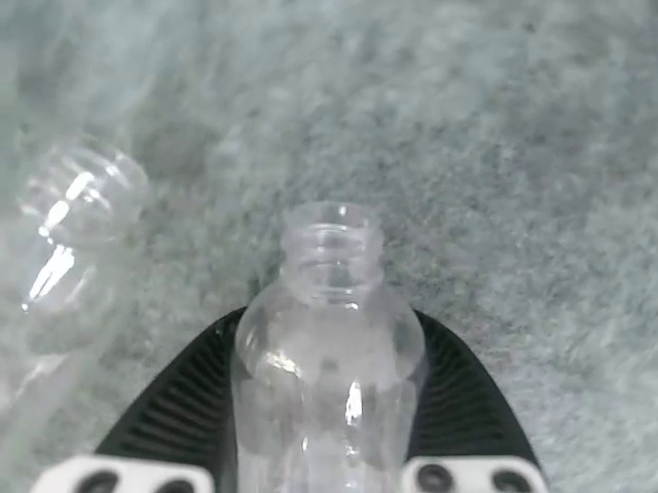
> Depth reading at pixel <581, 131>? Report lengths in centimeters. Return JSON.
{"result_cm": 10.8}
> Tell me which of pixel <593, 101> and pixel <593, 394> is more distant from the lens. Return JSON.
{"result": "pixel <593, 394>"}
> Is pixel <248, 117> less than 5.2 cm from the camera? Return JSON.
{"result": false}
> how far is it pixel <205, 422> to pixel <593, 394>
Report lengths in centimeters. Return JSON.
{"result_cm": 11.1}
